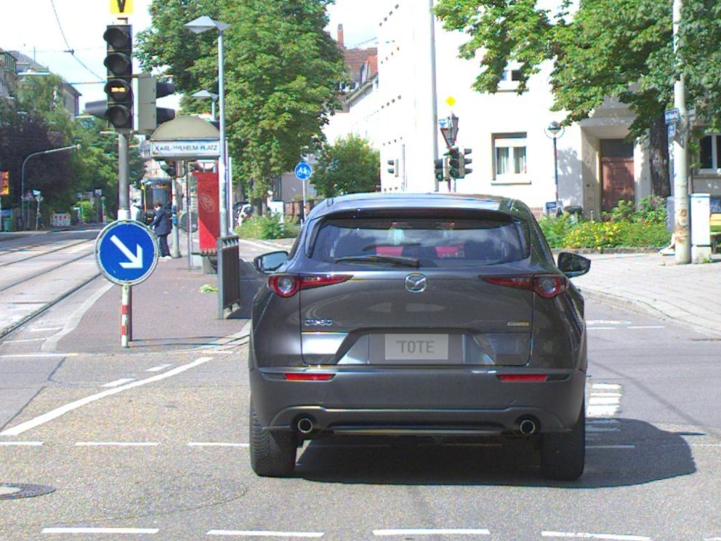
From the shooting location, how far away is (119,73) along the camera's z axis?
25717 millimetres

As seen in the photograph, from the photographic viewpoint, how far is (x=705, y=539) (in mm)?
11134

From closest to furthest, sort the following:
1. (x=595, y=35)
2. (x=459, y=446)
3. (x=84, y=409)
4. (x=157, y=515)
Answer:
(x=157, y=515) < (x=459, y=446) < (x=84, y=409) < (x=595, y=35)

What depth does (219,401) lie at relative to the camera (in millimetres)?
18410

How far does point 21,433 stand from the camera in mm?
15764

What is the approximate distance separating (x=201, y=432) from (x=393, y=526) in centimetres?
455

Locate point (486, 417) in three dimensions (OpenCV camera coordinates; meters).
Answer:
(0.63, 0.72, 12.37)

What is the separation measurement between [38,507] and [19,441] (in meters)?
3.39

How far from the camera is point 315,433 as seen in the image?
12.5 m

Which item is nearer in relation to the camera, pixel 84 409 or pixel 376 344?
pixel 376 344

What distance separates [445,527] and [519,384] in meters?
1.15

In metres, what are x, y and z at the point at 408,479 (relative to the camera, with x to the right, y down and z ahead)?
(0.25, 1.09, 13.16)

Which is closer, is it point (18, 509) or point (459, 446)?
point (18, 509)

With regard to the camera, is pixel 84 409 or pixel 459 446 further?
pixel 84 409

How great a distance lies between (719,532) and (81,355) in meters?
13.9

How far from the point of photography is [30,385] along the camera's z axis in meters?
20.0

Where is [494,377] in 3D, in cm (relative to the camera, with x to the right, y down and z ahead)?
(66, 52, 1227)

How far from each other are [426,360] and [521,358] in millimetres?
475

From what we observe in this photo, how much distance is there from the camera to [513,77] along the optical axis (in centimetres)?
7432

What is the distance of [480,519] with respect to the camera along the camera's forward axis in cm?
1175

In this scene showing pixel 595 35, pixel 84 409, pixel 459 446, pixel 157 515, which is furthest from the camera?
pixel 595 35

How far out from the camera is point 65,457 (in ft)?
47.2

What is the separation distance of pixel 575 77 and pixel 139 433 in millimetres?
60539
